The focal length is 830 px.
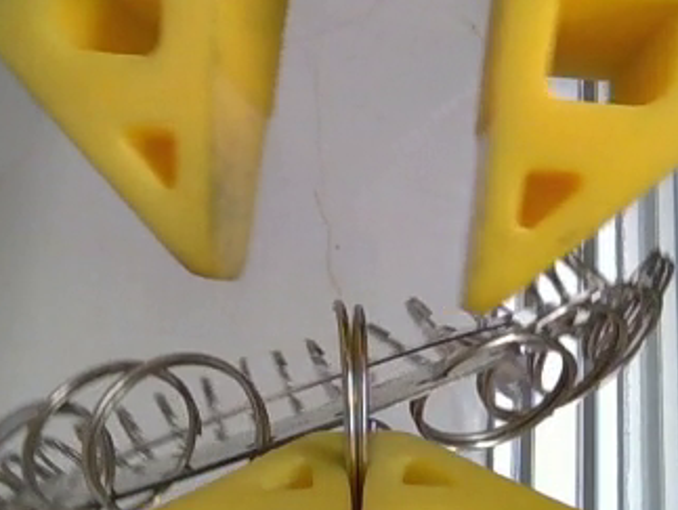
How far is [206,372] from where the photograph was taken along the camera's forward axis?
367mm

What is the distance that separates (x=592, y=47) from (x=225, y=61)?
0.115 ft

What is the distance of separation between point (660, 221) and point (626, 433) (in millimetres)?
102

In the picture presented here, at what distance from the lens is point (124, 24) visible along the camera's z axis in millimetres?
85

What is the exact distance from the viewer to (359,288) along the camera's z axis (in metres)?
0.38

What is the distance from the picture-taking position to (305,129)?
1.283ft

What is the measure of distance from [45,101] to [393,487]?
1.92 inches

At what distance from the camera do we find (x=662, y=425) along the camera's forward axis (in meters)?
0.39

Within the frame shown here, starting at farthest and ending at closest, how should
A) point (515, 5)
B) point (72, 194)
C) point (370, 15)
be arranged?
point (370, 15) > point (72, 194) > point (515, 5)

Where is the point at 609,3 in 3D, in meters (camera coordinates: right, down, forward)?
(0.023, -0.021, 0.068)

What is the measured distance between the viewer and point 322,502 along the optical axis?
0.08 metres

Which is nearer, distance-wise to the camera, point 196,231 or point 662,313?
point 196,231

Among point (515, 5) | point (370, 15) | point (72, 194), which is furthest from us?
point (370, 15)

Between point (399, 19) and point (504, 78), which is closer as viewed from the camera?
point (504, 78)

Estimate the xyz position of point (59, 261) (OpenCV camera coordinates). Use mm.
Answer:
(-124, 2, 370)

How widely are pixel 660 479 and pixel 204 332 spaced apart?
21.5 cm

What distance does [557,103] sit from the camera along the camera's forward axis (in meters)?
0.07

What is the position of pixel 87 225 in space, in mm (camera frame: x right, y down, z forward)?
(-114, -14, 374)

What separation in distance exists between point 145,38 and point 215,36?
0.02m

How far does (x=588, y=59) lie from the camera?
0.263 ft

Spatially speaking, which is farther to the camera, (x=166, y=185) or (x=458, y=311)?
(x=458, y=311)

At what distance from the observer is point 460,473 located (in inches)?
3.25

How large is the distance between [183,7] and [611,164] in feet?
0.13
